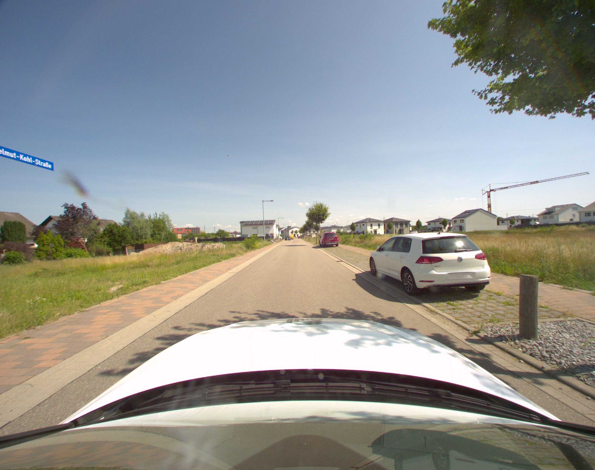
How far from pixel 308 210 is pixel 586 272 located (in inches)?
1061

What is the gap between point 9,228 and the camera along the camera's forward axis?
3728 cm

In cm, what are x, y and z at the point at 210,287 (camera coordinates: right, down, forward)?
(-273, 158, 665)

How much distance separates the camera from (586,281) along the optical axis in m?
5.17

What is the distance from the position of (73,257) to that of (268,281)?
1508 inches

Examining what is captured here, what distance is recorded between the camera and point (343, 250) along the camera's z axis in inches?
740

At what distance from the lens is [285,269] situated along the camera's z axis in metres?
9.84

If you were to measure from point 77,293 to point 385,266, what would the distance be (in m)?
8.69

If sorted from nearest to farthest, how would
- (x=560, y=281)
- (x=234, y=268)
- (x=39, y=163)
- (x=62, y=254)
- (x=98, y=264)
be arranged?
(x=39, y=163)
(x=560, y=281)
(x=234, y=268)
(x=98, y=264)
(x=62, y=254)

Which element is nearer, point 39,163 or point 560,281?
point 39,163

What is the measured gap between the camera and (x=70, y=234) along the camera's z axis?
35438 mm

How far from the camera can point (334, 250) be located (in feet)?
63.2

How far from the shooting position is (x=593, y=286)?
4.90 metres

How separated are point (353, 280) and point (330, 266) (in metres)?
3.19

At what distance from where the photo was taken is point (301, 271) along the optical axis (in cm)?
934

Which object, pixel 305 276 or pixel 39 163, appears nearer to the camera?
pixel 39 163

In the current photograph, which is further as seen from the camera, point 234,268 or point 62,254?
point 62,254

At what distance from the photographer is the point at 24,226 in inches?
1520

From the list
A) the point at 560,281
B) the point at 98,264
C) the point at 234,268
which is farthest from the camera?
the point at 98,264

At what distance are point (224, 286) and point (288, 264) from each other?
198 inches

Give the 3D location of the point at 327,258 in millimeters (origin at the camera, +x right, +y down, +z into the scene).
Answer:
(1641, 1541, 13865)

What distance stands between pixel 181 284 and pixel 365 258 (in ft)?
31.4

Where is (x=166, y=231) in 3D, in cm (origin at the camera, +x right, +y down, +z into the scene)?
(-3766, -54, 6210)
